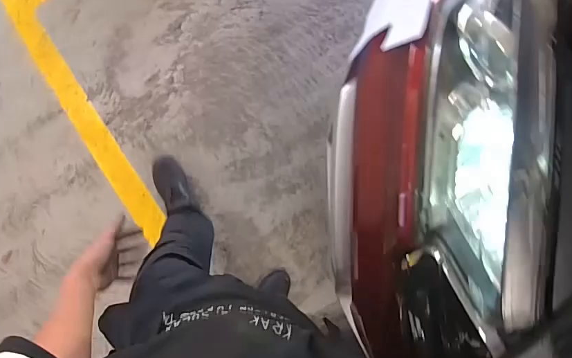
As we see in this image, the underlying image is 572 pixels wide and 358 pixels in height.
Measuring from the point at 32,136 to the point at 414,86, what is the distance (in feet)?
4.588

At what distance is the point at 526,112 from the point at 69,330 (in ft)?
2.032

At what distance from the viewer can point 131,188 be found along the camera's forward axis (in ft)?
4.610

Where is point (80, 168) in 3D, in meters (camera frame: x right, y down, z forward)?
(-0.749, -0.043, 1.434)

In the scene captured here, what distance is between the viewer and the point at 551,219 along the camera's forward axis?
1.386 ft

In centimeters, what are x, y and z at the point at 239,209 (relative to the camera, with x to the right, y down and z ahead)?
(-16.1, 10.6, 147.8)

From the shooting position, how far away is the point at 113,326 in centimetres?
56.0

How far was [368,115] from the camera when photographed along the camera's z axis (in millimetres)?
735

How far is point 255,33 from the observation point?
4.945ft

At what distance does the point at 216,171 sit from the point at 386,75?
0.905 metres

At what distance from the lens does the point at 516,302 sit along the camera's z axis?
43.1 cm

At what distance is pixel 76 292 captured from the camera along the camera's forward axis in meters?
0.523

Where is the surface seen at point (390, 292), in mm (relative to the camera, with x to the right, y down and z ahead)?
(178, 183, 677)

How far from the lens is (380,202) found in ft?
2.261

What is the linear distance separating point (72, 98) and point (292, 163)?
33.66 inches

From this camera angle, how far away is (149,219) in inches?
54.42
